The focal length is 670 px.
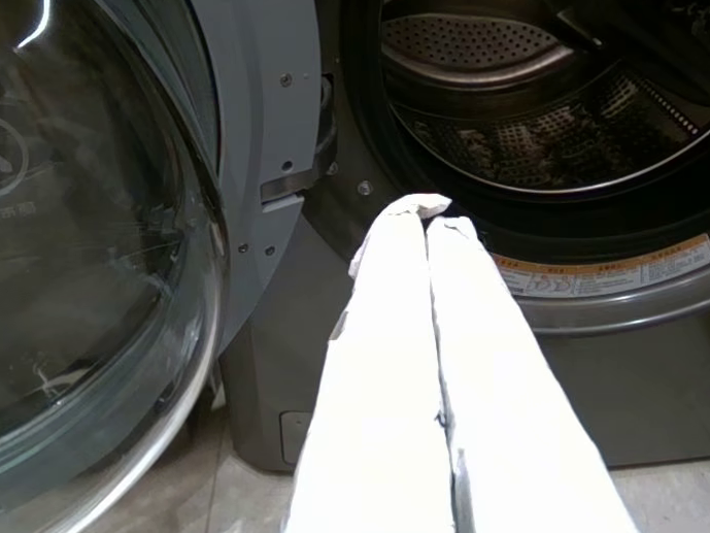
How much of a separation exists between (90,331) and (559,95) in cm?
83.5

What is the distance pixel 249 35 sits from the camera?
0.38 metres

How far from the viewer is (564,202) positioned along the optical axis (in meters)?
0.67

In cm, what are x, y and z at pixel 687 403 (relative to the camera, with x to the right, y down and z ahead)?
(38.3, 15.8, 76.9)

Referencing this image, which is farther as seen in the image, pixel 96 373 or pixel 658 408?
pixel 658 408

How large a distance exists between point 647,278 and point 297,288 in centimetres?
34.1

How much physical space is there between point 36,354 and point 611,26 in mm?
909

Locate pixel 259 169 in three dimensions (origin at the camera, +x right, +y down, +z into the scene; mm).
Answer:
(-62, -62, 426)

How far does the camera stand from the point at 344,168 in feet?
1.83

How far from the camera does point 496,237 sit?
0.61 m

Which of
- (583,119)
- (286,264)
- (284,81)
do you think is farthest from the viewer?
(583,119)

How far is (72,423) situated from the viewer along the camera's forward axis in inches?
17.89

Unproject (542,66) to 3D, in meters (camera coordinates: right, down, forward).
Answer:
(0.291, -0.313, 1.046)

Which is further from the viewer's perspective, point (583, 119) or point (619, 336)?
point (583, 119)

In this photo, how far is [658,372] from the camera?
71.8 centimetres

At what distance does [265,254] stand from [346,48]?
0.526 ft

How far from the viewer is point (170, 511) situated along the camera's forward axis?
0.81 meters

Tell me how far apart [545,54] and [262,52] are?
774mm

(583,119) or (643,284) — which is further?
(583,119)

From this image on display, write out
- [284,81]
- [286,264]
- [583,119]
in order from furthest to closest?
[583,119] > [286,264] > [284,81]

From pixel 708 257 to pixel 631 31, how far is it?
46.3cm

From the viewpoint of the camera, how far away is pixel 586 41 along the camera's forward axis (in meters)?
1.04

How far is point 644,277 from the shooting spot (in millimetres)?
652
